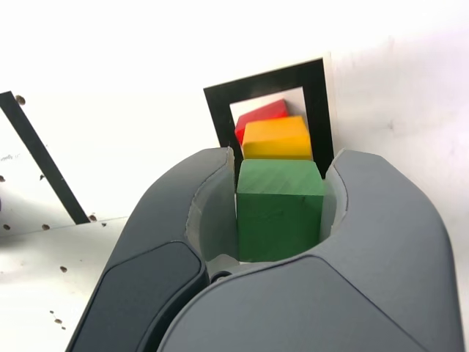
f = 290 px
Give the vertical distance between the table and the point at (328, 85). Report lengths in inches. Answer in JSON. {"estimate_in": 0.0}
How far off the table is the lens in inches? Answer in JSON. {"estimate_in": 9.5}
